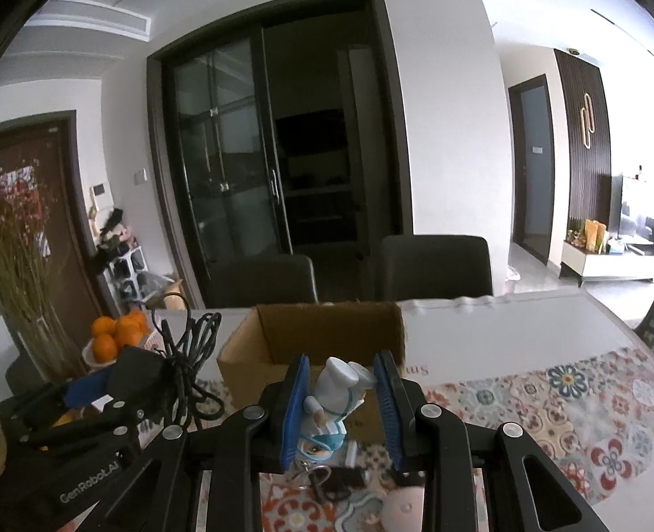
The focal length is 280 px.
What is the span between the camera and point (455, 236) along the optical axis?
814 millimetres

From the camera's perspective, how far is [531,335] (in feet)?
1.512

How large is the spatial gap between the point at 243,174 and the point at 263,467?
5.612 ft

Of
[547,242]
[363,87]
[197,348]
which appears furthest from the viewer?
[547,242]

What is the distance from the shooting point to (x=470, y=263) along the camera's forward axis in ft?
2.574

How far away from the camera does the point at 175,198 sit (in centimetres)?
164.8

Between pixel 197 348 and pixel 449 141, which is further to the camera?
pixel 449 141

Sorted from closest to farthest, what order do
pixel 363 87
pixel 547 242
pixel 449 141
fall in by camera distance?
pixel 449 141 → pixel 363 87 → pixel 547 242

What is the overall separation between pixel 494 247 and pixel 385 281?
964 mm

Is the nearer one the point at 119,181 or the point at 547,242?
the point at 119,181

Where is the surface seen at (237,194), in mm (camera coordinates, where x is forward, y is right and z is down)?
(1628, -563, -455)

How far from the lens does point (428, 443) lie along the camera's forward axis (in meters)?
0.059

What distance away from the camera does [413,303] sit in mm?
670

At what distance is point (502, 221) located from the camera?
132.9 cm

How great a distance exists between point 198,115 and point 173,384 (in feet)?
6.066

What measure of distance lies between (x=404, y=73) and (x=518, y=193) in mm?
2805

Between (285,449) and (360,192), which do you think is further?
(360,192)

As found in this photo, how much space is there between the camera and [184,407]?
0.383 feet

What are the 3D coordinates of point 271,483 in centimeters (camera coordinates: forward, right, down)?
(27.6, -7.9, 28.6)

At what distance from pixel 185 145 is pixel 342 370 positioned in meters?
1.928

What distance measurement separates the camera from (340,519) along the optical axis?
0.724 feet

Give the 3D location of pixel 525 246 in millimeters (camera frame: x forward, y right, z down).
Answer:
(2897, 2562, -310)

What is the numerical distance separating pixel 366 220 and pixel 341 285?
88.7 centimetres
